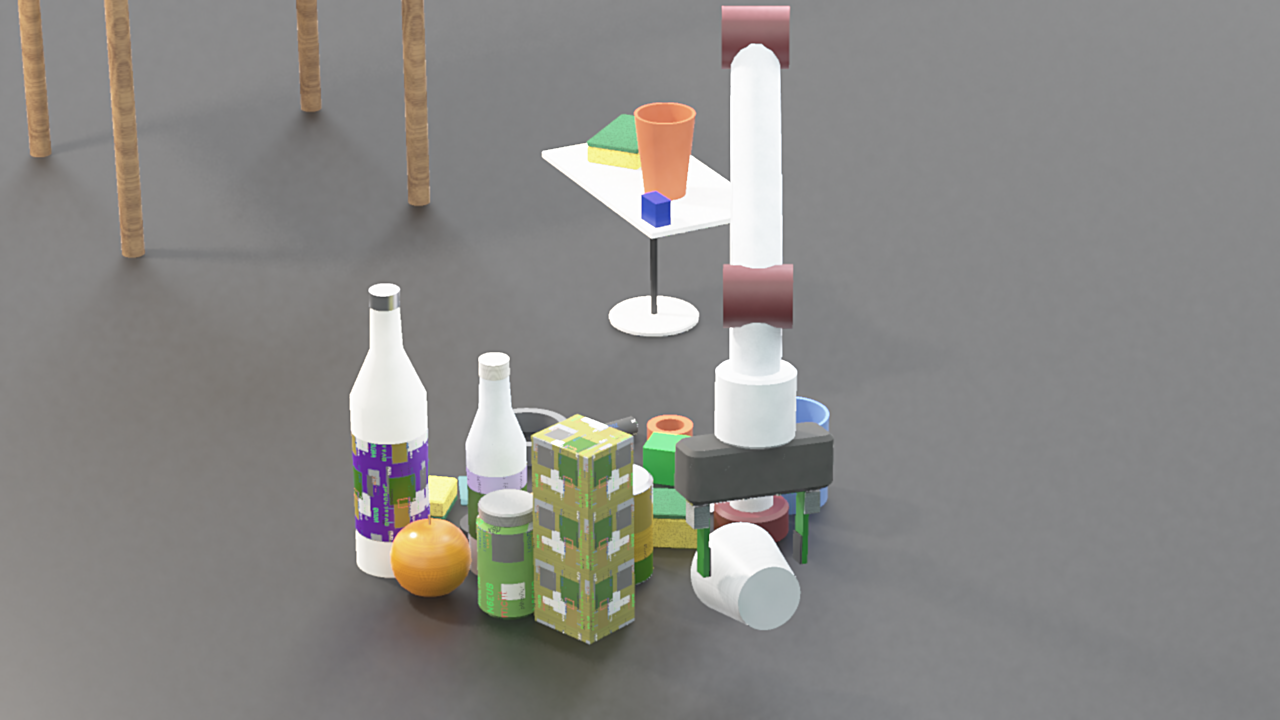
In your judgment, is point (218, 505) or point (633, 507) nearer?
point (633, 507)

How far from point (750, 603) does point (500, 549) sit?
299mm

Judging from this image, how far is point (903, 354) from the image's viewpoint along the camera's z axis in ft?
13.621

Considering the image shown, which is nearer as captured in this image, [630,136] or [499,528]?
[499,528]

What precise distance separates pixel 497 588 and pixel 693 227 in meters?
0.650

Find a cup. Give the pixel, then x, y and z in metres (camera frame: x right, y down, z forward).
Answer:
[665, 147], at (0.029, -0.240, 4.077)

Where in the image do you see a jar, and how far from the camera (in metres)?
(506, 554), 3.540 metres

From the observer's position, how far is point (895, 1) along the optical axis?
5296 mm

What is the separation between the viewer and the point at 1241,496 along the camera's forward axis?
3815 mm

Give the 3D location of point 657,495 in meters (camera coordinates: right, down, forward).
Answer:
(0.018, 0.140, 3.736)

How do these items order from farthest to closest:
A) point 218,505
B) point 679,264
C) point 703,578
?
1. point 679,264
2. point 218,505
3. point 703,578

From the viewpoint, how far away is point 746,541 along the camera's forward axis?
3399mm

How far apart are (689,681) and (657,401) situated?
635mm

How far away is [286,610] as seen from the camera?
11.799 ft

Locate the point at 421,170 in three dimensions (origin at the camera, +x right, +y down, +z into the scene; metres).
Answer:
(-0.276, -0.239, 4.558)

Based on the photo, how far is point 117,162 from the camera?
172.45 inches

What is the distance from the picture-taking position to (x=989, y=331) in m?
4.210

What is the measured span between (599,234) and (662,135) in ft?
1.425

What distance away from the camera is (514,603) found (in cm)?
356.3
